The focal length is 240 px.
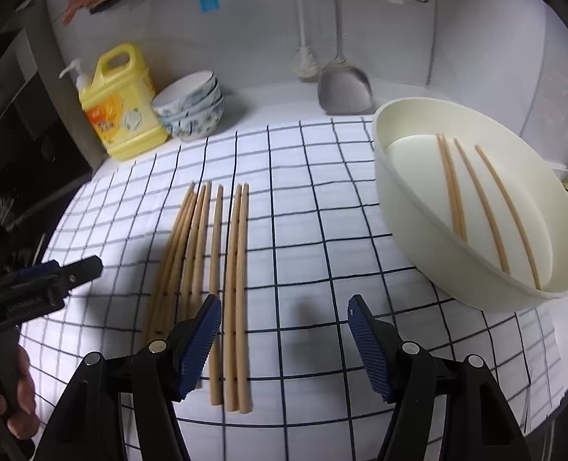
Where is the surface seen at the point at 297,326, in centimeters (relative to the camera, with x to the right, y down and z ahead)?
(1.1, 7.5, 17.7)

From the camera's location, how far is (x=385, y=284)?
7.44 inches

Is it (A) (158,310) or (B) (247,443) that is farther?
(A) (158,310)

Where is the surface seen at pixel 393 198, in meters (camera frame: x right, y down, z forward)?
(0.087, -0.027, 0.177)

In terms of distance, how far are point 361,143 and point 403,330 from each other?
0.25 metres

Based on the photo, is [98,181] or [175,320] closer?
[175,320]

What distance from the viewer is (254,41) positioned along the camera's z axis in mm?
322

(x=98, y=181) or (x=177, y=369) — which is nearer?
(x=177, y=369)

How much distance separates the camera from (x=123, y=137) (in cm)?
34.3

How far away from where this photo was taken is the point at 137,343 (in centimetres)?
17.4

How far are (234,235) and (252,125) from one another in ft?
0.78

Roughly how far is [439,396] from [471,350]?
50mm

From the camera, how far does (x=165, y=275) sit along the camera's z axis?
0.705 feet

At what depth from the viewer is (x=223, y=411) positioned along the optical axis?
0.14 metres

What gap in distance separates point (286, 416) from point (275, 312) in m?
0.09

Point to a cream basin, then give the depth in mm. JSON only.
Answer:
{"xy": [411, 220], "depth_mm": 158}

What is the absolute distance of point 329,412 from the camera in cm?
13.2

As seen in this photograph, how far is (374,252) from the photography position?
209 mm
